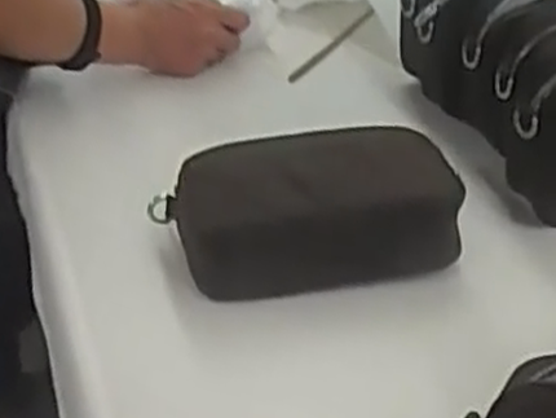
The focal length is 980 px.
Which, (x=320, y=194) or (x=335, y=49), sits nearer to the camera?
(x=320, y=194)

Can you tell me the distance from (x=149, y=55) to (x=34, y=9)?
157mm

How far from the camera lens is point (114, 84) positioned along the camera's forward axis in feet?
3.12

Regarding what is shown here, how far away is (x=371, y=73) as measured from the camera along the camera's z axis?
39.08 inches

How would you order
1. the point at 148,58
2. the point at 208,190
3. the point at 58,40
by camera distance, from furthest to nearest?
the point at 148,58 → the point at 58,40 → the point at 208,190

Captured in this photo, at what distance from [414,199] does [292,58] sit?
0.44 meters

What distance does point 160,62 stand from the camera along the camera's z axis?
3.143ft

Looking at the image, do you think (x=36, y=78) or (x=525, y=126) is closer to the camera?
(x=525, y=126)

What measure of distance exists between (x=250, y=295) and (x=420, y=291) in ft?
0.39

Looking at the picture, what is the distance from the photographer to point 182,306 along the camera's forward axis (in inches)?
26.07

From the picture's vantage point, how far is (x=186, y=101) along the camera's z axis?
3.089 ft

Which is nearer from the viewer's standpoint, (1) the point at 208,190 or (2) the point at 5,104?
(1) the point at 208,190

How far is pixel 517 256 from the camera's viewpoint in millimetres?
702

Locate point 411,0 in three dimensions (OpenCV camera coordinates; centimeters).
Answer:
(12.2, -19.0, 88.9)

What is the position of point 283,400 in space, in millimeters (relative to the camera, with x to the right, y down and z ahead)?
(4, 114, 582)

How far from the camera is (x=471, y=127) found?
866 mm

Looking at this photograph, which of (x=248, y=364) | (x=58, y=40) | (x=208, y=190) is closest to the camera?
(x=248, y=364)

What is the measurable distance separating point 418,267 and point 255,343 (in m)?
0.13

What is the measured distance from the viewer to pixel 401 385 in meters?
0.57

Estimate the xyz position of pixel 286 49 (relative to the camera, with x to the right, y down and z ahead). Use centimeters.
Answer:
(0.9, -17.5, 107.4)

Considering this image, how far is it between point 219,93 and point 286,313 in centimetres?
35.7

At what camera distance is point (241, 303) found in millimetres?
643

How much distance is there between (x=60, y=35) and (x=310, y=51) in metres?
0.30
